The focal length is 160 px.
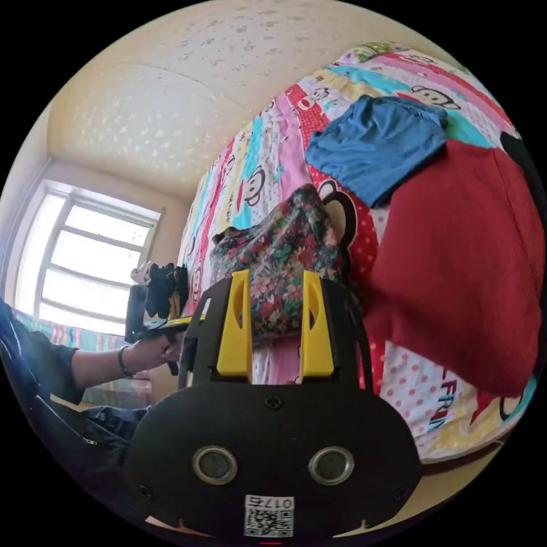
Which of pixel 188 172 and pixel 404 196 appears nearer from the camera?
pixel 404 196

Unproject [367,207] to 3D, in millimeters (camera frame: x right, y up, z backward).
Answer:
(129, 99, -183)

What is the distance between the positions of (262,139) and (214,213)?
38.5cm

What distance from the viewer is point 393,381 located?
11.3cm

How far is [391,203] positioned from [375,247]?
5.7cm

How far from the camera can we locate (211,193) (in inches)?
32.58

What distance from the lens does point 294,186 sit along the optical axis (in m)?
0.309

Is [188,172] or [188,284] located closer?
[188,284]

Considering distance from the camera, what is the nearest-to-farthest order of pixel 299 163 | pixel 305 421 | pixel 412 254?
pixel 305 421, pixel 412 254, pixel 299 163

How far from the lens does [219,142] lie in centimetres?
90.6

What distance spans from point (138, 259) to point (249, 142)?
143.4 centimetres

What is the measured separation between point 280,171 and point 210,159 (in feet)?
3.725

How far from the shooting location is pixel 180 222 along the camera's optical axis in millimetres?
1408

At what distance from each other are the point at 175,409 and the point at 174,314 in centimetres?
83.1

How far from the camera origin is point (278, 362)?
223 mm

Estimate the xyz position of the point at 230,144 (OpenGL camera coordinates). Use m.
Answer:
(-0.304, 0.969, -0.875)

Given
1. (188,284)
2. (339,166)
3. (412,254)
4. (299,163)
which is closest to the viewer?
(412,254)

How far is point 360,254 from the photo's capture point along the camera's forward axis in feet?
0.587

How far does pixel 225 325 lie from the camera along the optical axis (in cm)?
7.7

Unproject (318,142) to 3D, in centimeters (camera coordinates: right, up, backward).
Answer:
(9.2, 28.1, -24.5)

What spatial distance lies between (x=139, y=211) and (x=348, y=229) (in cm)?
186.5

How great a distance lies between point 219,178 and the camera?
78.9cm

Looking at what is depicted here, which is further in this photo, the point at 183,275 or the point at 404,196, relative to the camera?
the point at 183,275
